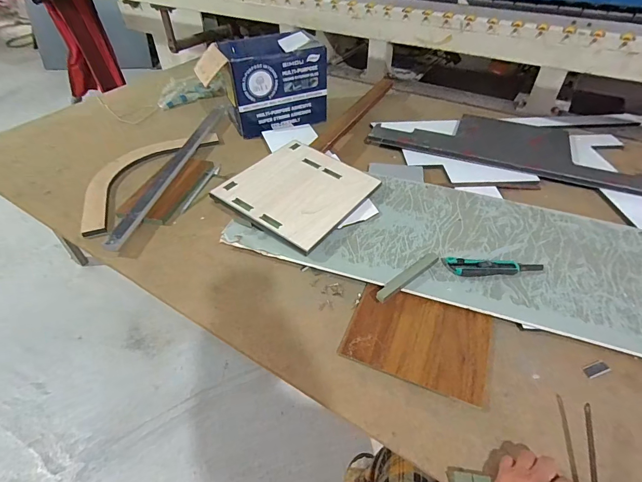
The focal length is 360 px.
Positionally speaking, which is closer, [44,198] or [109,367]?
[44,198]

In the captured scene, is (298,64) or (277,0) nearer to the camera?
(298,64)

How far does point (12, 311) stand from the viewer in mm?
1230

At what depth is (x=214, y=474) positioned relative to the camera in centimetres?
94.7

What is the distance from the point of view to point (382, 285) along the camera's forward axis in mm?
693

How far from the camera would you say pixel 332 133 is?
1.06 m

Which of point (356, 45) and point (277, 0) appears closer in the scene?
point (277, 0)

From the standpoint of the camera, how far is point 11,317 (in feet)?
3.99

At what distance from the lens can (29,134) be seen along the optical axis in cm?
108.4

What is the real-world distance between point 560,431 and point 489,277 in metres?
0.27

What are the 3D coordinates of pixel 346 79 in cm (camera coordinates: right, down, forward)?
(10.0, -64.0, 143.4)

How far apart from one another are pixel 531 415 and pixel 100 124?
131.3 centimetres

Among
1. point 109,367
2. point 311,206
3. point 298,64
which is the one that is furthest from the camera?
point 109,367

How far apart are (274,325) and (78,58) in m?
2.12

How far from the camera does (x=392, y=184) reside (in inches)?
36.13

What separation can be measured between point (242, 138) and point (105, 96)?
56.6cm

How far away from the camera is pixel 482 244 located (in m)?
0.77

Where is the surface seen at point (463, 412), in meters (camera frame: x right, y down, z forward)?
(0.216, 0.261, 0.550)

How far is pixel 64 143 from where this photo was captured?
3.400 feet

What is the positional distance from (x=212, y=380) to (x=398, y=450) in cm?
78.5

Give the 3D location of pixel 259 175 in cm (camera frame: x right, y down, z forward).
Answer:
(-14.6, -15.6, 86.3)

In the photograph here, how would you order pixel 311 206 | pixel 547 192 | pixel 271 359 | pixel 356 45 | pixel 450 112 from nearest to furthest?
pixel 271 359 → pixel 311 206 → pixel 547 192 → pixel 450 112 → pixel 356 45

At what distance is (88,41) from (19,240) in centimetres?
108.1
